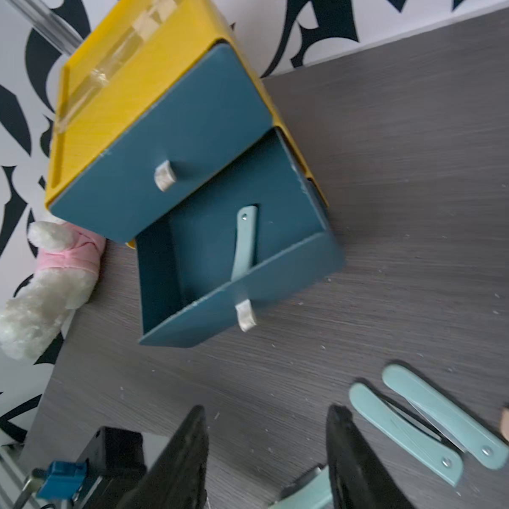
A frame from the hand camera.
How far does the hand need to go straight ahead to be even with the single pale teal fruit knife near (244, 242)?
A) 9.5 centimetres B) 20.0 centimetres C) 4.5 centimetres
B) 20.0 centimetres
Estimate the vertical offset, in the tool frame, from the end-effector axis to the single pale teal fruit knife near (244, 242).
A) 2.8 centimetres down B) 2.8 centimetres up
A) 2.8 centimetres down
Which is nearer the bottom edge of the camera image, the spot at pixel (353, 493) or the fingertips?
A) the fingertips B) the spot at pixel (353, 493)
B) the spot at pixel (353, 493)
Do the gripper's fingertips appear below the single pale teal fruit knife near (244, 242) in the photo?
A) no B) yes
B) yes
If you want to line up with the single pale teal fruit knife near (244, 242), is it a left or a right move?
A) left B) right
A) left
